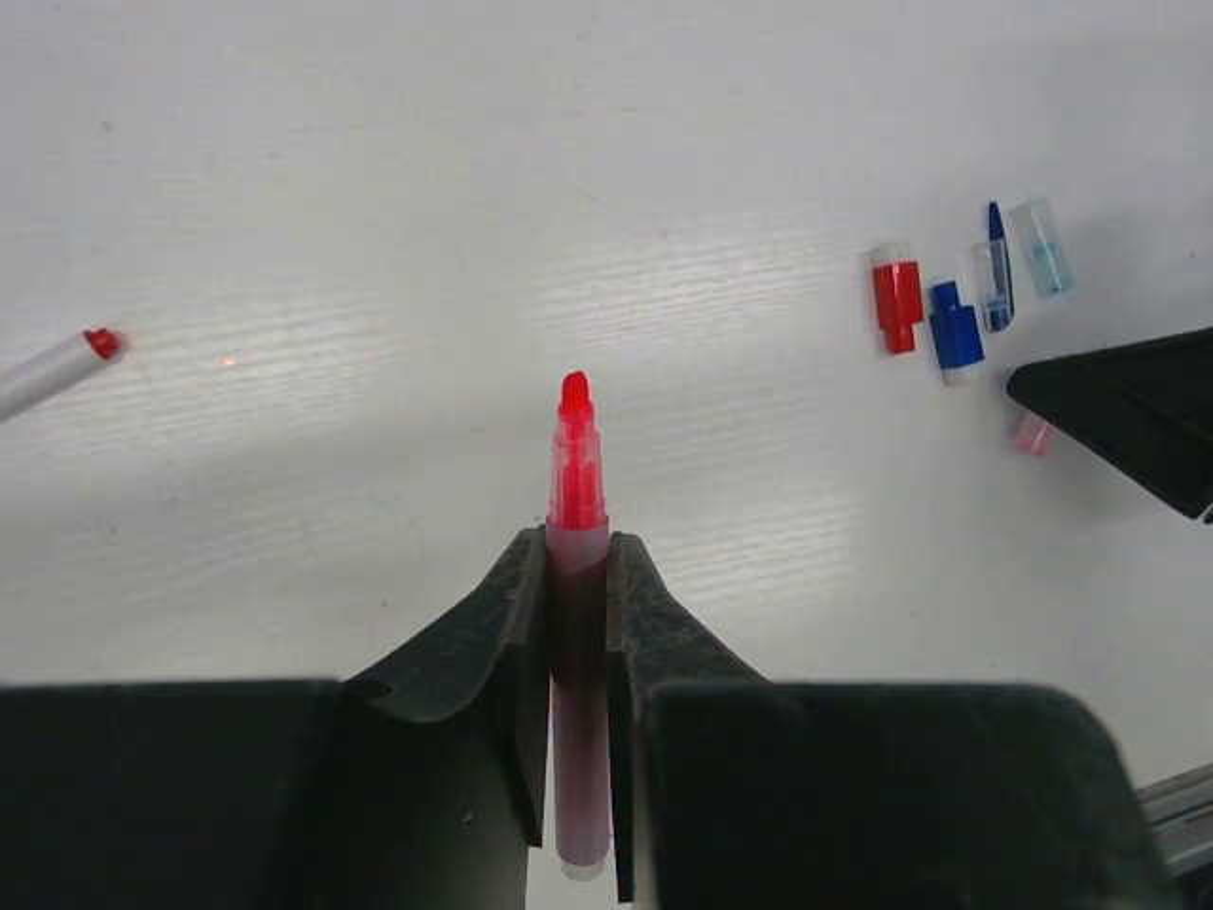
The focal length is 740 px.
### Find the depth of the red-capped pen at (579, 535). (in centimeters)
12.5 centimeters

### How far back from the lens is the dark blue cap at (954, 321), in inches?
11.1 inches

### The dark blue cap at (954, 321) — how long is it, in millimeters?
33 millimeters

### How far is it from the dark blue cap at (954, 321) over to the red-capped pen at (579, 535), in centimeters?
21.8 centimeters

